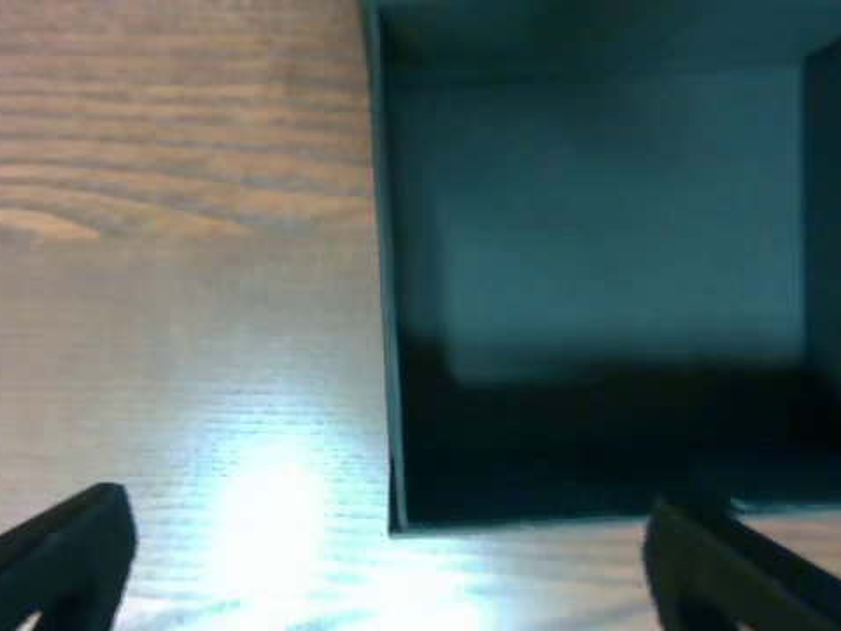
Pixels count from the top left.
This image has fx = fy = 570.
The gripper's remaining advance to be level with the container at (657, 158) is 19.7 cm.
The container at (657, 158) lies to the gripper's right.
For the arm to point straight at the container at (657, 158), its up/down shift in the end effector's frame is 2.3 cm up.
